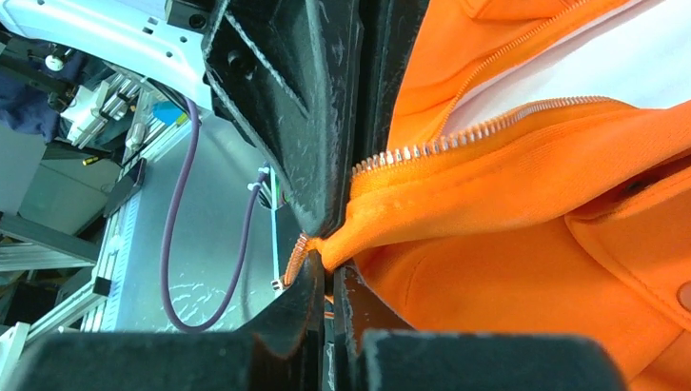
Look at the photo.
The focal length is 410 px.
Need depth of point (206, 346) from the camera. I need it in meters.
0.033 m

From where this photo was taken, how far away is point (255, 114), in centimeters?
14.6 cm

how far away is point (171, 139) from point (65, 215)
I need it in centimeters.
213.2 cm

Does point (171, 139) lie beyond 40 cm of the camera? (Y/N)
Y

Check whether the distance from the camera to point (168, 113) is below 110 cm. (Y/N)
Y

